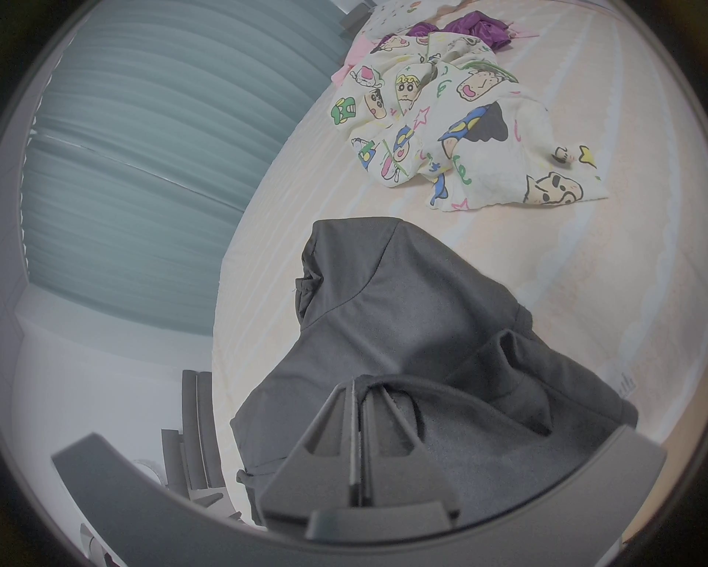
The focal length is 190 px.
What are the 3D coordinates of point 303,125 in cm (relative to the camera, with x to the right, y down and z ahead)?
(-24.4, -77.0, 74.9)

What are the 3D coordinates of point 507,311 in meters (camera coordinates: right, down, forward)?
(0.094, 0.017, 0.097)

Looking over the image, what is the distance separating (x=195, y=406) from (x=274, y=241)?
80.44 inches

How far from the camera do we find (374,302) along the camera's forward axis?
0.602 feet

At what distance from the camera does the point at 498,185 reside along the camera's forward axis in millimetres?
103

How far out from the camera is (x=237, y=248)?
84.9 centimetres

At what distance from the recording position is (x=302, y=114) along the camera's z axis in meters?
1.09

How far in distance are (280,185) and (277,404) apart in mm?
631

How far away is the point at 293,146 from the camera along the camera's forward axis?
701mm

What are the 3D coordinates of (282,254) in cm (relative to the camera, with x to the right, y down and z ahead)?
(-14.9, -6.2, 38.4)

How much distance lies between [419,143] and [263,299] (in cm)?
39.6

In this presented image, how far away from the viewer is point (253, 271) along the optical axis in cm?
51.4

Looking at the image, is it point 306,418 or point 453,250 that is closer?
point 453,250

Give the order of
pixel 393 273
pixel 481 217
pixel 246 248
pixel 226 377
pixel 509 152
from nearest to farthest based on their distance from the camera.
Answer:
1. pixel 509 152
2. pixel 481 217
3. pixel 393 273
4. pixel 226 377
5. pixel 246 248

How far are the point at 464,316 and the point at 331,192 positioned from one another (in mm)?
284

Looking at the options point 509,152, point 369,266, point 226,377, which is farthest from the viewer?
point 226,377

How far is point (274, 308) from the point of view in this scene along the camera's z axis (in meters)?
0.34

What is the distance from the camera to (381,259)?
187 millimetres

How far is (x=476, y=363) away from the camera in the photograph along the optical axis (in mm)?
103

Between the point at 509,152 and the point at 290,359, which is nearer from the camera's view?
the point at 509,152

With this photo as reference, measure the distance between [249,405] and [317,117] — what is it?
0.96 m

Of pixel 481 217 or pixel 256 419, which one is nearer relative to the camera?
pixel 481 217

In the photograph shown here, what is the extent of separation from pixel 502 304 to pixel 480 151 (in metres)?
0.10
